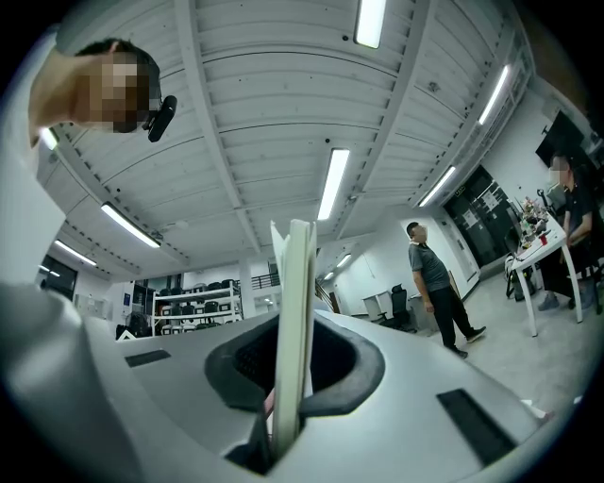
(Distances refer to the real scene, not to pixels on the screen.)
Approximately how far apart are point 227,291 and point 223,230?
1.230 m

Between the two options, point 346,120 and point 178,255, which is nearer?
point 346,120

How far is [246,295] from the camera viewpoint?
305.4 centimetres

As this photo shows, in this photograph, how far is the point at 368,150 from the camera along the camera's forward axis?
1797mm

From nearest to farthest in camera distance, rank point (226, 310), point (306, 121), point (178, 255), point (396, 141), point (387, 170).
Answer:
point (306, 121) → point (396, 141) → point (387, 170) → point (226, 310) → point (178, 255)

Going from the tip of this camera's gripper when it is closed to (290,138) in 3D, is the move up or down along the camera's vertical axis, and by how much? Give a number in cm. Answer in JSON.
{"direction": "up", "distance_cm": 125.2}

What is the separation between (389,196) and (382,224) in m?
0.872

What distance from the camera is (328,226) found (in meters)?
3.494

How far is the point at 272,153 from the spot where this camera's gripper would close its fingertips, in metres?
1.896

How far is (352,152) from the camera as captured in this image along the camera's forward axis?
179.3 centimetres

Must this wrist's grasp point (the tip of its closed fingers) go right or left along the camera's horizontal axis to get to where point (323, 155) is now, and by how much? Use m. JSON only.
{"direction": "right", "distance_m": 0.324}

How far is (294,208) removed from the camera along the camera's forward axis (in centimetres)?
260.2

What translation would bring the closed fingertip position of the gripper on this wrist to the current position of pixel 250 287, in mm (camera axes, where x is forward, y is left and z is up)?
(3048, 1153, -1065)

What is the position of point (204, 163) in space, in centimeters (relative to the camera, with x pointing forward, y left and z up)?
(144.1, 118.0, 93.9)

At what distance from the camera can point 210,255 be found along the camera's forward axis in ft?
11.029

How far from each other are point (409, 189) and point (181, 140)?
421.7 cm

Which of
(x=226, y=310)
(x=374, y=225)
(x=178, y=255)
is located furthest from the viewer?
(x=374, y=225)

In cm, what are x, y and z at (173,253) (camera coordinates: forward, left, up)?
(271.5, 300.6, -32.3)

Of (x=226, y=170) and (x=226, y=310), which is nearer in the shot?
(x=226, y=170)

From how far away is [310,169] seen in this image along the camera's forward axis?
6.346 ft

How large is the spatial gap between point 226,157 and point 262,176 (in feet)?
1.859

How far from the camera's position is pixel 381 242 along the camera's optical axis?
363.4 cm

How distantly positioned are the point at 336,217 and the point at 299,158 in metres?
1.780

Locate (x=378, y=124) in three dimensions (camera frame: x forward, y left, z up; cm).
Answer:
(145.0, -105.2, 153.2)

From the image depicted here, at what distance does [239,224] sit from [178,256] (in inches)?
77.96

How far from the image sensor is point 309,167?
1.900m

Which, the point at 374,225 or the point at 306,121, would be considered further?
the point at 374,225
